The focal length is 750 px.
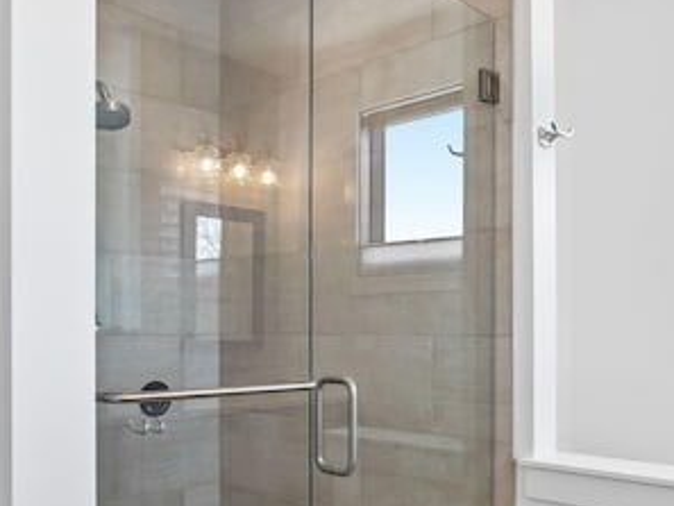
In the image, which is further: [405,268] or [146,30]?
[405,268]

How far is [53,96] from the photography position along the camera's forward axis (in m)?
1.11

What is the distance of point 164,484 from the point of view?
150cm

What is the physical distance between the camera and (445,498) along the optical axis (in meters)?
1.95

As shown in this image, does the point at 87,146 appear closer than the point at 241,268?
Yes

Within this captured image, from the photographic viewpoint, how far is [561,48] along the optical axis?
10.0 ft

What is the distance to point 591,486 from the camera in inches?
70.3

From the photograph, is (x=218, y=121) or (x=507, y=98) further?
(x=507, y=98)

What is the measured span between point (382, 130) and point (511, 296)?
557 millimetres

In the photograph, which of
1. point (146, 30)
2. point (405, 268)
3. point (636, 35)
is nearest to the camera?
point (146, 30)

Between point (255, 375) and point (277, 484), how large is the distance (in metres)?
0.29

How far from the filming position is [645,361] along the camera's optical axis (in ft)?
8.94

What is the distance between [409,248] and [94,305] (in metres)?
0.98

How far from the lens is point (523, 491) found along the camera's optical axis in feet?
6.30

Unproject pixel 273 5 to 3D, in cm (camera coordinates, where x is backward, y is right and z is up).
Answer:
(-182, -15, 57)

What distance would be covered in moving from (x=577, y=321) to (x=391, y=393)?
1.32 meters

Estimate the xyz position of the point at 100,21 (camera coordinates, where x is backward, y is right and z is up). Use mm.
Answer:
(-1408, -428, 414)

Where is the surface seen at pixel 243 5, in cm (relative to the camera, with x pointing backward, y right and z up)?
(-177, -21, 56)

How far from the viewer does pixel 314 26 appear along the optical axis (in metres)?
1.87

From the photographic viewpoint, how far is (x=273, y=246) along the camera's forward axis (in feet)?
5.71

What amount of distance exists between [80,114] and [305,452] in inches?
38.1

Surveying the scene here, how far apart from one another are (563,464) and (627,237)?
1246mm

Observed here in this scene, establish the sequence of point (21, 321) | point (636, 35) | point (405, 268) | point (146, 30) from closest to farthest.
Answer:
point (21, 321), point (146, 30), point (405, 268), point (636, 35)
